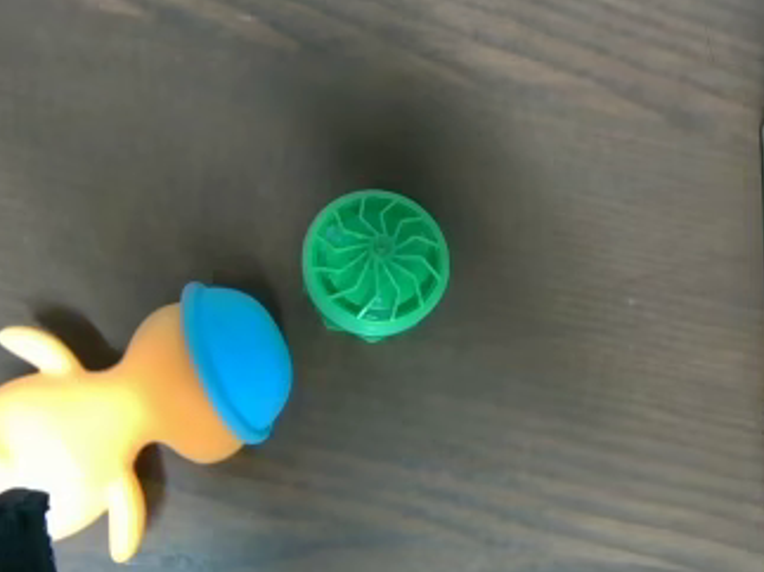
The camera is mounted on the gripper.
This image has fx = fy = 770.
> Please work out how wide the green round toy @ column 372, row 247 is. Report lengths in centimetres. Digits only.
5.1
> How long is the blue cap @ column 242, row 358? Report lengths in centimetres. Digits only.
4.7
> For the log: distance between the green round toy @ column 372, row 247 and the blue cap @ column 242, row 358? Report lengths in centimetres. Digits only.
6.1
